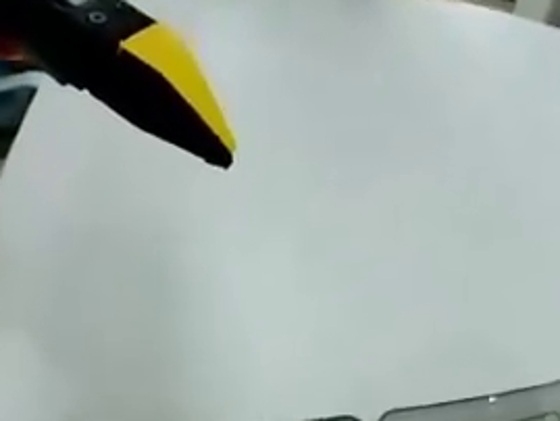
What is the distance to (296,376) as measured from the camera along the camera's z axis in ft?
0.61

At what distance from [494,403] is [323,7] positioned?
509 mm

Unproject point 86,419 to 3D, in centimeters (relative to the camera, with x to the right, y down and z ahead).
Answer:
(-8.1, 8.9, 16.0)

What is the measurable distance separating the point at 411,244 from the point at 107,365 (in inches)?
6.99

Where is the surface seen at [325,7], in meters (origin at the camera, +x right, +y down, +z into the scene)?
(0.069, -0.265, 0.533)

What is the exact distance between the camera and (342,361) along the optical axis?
0.19 meters

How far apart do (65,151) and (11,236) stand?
85 millimetres

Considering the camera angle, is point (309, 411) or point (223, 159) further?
point (309, 411)

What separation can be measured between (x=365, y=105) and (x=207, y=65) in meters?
0.14

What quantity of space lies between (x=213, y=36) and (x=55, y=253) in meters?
0.30

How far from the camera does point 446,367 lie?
196 mm

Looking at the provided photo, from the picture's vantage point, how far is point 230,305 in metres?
0.21

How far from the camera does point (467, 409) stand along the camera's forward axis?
14.8 cm

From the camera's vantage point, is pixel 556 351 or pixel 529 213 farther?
pixel 529 213

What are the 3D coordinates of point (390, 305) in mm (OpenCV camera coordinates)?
(58, 46, 219)

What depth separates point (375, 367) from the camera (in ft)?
0.63

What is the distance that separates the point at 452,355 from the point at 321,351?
0.226 ft

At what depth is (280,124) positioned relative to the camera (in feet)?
1.06

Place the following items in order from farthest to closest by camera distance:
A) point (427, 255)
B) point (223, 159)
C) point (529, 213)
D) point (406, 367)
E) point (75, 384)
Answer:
point (529, 213) > point (427, 255) > point (406, 367) > point (75, 384) > point (223, 159)

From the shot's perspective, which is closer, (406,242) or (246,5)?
(406,242)

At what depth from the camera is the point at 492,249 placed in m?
0.26

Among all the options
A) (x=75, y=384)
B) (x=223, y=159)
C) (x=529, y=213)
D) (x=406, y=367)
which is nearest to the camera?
(x=223, y=159)

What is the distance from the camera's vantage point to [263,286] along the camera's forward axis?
0.22m
